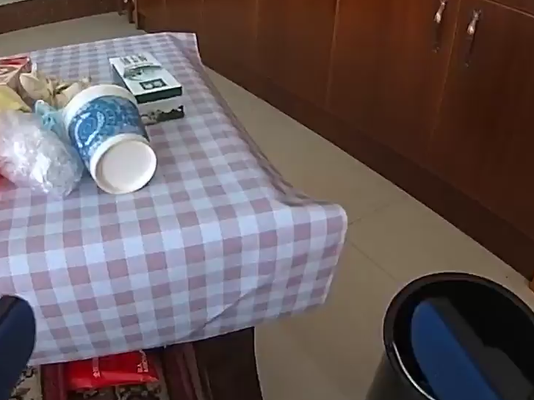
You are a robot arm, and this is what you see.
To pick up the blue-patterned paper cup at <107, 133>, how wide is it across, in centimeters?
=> ~5.8 centimeters
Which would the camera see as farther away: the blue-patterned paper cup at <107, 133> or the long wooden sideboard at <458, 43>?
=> the long wooden sideboard
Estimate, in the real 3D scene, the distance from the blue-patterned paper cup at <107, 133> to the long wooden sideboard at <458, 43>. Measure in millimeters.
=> ~850 millimeters
